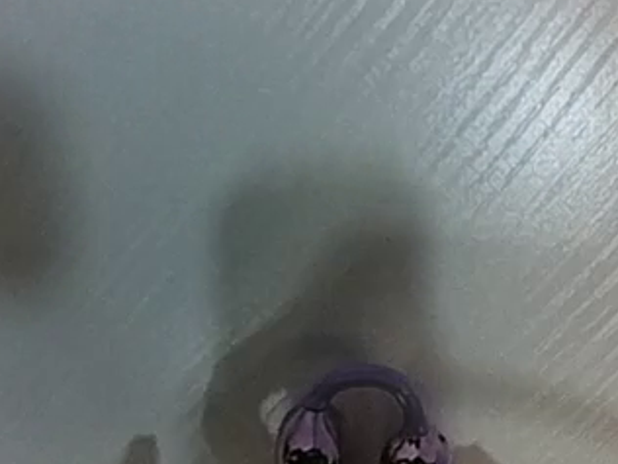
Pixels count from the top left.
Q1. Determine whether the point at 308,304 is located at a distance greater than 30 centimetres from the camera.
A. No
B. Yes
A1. A

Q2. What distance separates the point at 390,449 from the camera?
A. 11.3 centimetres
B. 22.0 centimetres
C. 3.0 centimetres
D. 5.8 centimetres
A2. A

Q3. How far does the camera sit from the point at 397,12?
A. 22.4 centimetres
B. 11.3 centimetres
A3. B

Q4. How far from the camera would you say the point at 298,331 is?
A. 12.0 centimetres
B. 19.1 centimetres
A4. A

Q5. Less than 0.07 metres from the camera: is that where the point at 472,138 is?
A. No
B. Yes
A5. A

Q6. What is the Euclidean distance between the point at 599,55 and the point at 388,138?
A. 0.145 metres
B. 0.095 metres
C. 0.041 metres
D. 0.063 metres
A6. C

